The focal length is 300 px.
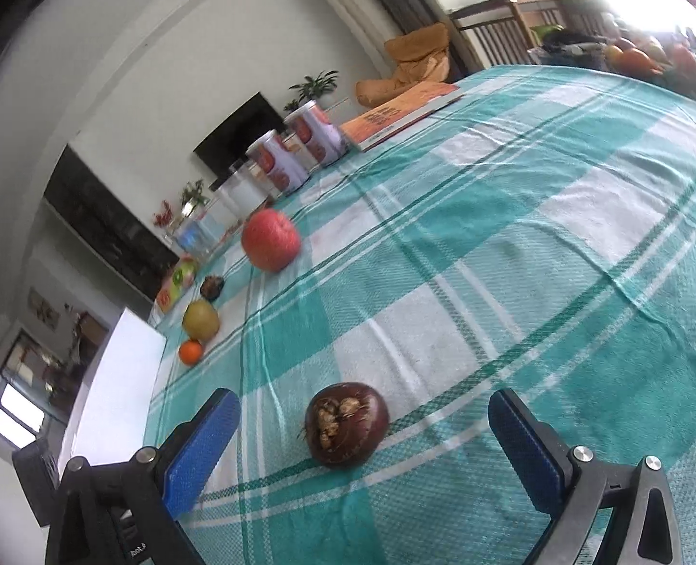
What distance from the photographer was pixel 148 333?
1.413ft

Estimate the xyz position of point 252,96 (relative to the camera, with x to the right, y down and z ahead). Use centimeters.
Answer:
(-92.3, -178.5, 230.7)

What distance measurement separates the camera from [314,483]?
0.137m

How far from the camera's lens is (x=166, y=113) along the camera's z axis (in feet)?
7.148

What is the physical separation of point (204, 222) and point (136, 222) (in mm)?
2934

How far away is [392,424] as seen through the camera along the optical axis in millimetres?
138

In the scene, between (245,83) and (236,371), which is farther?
(245,83)

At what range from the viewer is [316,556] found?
103mm

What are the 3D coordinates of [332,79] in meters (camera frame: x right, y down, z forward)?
(-0.170, -1.909, 2.303)

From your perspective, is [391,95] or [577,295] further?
[391,95]

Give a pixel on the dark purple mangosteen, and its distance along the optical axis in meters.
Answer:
(346,424), 0.127 meters

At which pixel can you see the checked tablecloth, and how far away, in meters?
(526, 263), 0.152 meters

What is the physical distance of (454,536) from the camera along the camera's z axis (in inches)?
3.22

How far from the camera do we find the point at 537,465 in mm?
59

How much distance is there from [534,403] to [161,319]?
0.681 meters

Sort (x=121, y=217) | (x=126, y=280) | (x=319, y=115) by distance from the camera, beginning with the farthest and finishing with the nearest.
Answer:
(x=126, y=280) > (x=121, y=217) > (x=319, y=115)

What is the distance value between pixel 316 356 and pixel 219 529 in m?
0.156

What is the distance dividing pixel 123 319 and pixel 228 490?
1.252 feet

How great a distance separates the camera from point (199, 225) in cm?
52.7
